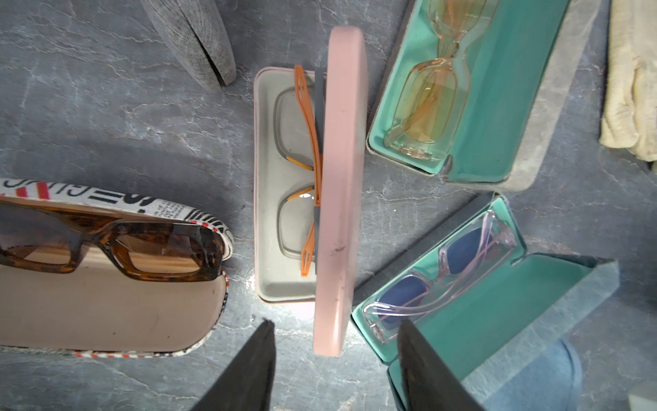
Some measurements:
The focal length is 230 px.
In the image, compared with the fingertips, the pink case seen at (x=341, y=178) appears higher.
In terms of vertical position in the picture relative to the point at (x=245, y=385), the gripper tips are further up.
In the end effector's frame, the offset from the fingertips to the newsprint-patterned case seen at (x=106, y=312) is 14.6 cm left, 4.0 cm down and 4.1 cm forward.
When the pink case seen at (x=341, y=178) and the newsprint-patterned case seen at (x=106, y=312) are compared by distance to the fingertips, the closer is the pink case.
